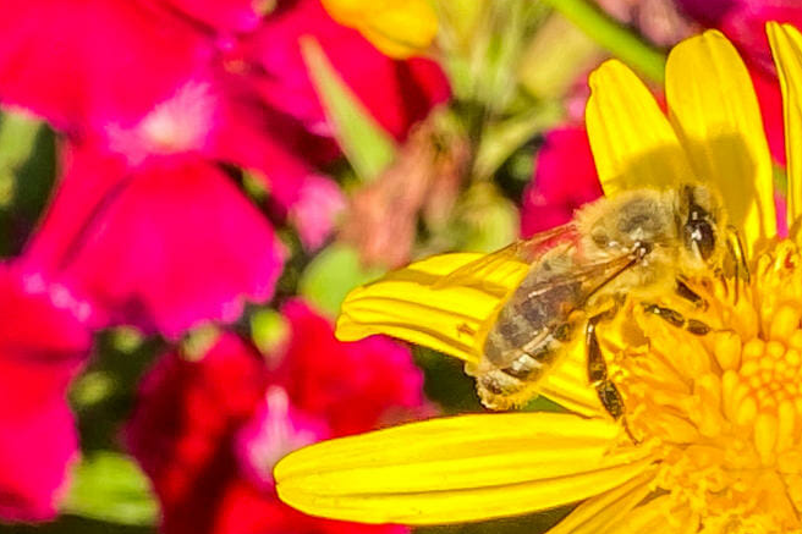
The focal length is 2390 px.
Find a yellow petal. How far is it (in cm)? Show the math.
Location: (459, 469)
Endpoints: (275, 483), (638, 458)
Span in pixels = √((638 - 275)² + (483 - 458)²) = 364 px
Physical span ≈ 1.7 cm
Distance = focal length × physical span / span in pixels = 2390 × 1.7 / 364 = 11.2 cm
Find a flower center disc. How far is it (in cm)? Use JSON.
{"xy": [789, 398], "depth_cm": 11.6}
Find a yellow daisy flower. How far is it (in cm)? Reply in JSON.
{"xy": [768, 455], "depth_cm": 11.5}
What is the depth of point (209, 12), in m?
0.14
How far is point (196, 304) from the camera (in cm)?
14.7
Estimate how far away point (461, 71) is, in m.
0.15
